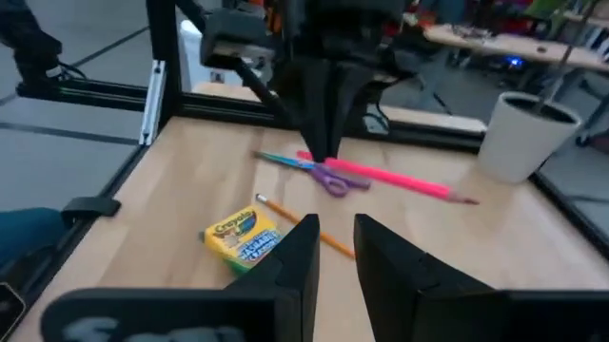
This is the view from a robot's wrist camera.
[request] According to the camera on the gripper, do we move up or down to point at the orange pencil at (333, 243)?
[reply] down
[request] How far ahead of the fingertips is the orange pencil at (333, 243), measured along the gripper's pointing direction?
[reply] ~24.7 centimetres
